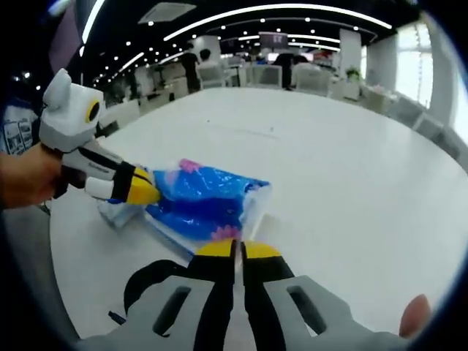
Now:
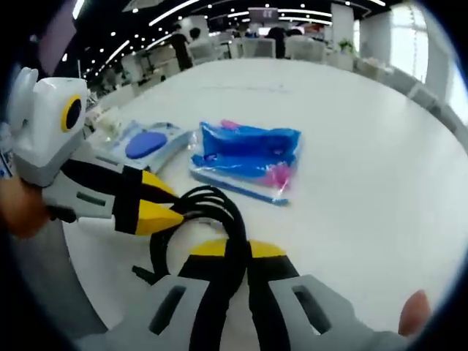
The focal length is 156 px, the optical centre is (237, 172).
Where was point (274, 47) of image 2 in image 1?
[281, 75]
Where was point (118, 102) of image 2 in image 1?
[121, 118]
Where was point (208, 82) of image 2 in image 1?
[200, 116]
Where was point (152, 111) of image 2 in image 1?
[140, 144]
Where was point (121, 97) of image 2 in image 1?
[126, 114]
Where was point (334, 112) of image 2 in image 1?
[326, 168]
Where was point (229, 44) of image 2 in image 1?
[239, 68]
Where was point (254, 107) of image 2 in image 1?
[233, 158]
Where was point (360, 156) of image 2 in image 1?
[343, 233]
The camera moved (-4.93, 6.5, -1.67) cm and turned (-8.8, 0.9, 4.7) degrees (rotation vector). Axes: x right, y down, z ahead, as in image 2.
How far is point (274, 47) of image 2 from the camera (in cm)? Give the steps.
Same point in image 1: (281, 75)
Lens distortion: too large to triangulate
Depth by eye ≈ 148.7 cm
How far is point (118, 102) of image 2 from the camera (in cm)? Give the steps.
Same point in image 1: (121, 118)
Lens distortion: too large to triangulate
Depth by eye ≈ 142.2 cm
